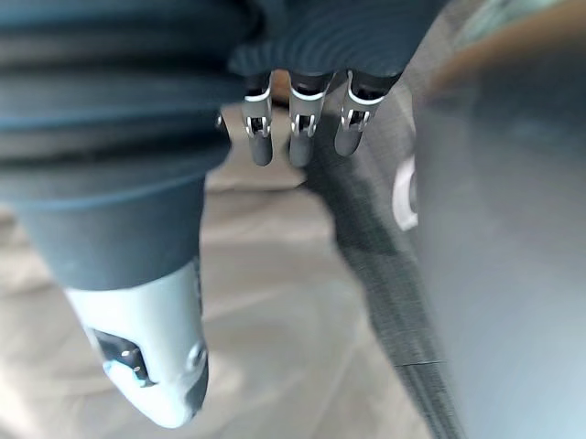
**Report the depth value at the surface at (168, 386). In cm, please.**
Looks like 8.4 cm.

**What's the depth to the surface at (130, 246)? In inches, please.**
2.4 in from the camera.

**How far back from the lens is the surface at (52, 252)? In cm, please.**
Maybe 5.9 cm.

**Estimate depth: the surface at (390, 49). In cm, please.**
That's 7.3 cm.

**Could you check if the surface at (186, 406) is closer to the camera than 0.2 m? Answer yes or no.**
Yes

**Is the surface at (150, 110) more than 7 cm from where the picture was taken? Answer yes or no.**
No

